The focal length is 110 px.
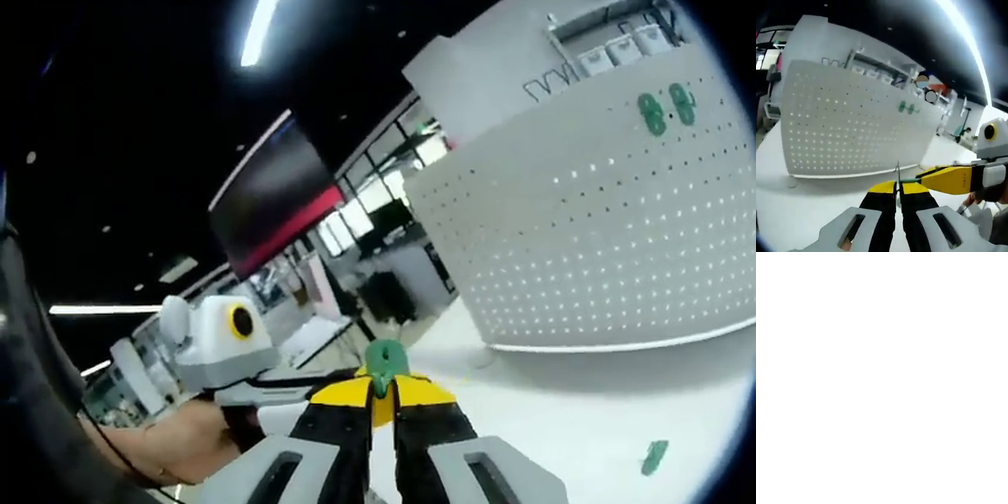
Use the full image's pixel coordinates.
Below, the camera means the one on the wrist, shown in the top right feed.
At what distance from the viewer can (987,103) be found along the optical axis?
3136 millimetres

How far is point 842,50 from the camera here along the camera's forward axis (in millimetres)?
2126

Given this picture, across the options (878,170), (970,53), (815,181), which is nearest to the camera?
(815,181)

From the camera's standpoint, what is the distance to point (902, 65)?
2.942m

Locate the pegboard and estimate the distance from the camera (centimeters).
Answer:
(847, 126), 33.2 centimeters

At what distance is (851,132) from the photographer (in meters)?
0.346

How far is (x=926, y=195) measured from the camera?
68mm

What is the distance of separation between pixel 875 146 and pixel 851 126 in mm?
131

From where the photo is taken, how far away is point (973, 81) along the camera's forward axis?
2.561 metres

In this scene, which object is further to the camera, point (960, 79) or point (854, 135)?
point (960, 79)

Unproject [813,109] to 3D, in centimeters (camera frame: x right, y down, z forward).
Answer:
(-18.7, -4.5, 26.1)

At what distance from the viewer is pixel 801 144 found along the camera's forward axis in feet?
0.888

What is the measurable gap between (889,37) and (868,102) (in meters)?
2.912

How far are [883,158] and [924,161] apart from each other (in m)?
0.407

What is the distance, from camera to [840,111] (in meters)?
0.303

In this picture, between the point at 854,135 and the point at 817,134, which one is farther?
the point at 854,135

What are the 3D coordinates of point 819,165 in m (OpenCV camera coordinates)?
(-0.220, 0.133, 0.326)

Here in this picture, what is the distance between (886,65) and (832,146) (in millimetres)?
2507
